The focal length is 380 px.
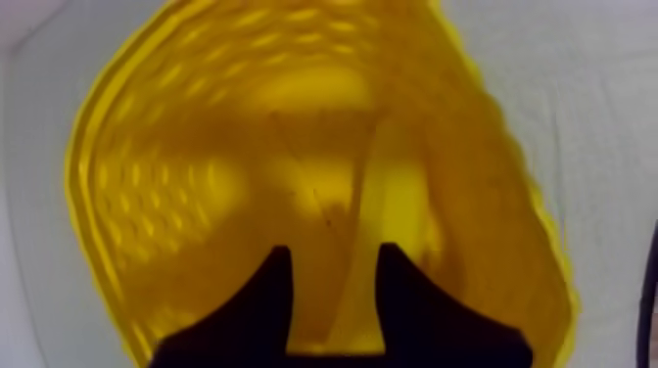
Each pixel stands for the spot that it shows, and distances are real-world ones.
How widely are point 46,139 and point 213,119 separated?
0.229m

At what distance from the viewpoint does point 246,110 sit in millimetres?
229

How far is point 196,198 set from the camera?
226 mm

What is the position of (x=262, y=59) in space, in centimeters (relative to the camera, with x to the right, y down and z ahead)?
(-3.7, -7.2, 20.3)

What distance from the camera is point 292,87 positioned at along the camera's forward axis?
22.6cm

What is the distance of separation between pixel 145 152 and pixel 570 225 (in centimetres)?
26.5

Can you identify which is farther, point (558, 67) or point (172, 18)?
point (558, 67)

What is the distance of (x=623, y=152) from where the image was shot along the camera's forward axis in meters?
0.201

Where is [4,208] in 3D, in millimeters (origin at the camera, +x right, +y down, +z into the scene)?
(-379, 26, 321)

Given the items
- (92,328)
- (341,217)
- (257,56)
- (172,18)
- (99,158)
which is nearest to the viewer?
(172,18)

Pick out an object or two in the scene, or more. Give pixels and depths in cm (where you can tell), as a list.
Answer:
- banana (392, 201)
- basket (176, 176): 21.7 cm

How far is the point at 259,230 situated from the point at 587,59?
254mm

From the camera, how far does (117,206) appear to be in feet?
0.608

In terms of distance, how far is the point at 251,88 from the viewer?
221 millimetres

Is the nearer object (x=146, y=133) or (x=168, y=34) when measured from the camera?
(x=168, y=34)

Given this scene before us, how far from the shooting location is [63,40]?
0.299 meters

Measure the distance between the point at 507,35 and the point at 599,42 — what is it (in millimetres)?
74

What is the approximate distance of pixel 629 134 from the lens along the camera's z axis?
0.656 feet
